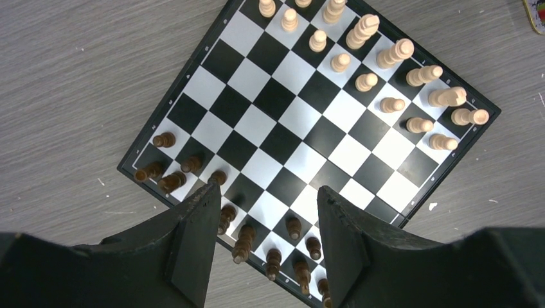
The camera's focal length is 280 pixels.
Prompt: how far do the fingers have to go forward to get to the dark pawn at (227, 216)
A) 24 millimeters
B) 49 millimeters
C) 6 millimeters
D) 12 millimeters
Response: B)

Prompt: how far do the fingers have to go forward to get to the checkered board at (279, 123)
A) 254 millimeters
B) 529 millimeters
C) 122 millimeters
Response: C)

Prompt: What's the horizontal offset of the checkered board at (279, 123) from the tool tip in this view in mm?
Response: Right 9 millimeters.

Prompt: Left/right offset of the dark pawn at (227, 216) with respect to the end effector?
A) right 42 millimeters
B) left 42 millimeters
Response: B)

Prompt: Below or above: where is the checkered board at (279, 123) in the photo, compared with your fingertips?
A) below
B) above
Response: B)

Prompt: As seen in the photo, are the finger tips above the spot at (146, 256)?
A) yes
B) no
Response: A)

